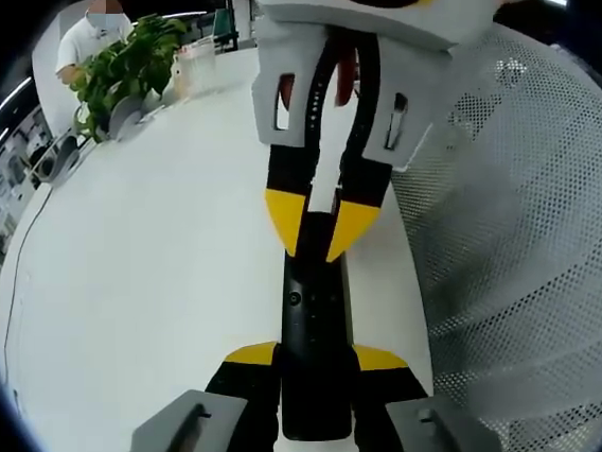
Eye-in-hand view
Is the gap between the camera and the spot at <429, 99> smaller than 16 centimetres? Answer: Yes
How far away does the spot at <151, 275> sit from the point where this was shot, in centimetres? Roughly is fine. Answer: 16 centimetres
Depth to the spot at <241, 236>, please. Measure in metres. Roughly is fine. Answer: 0.17 metres
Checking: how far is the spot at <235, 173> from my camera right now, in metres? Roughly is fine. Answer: 0.22 metres
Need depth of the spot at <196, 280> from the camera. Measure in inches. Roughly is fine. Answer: 6 inches
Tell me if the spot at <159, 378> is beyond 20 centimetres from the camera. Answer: No
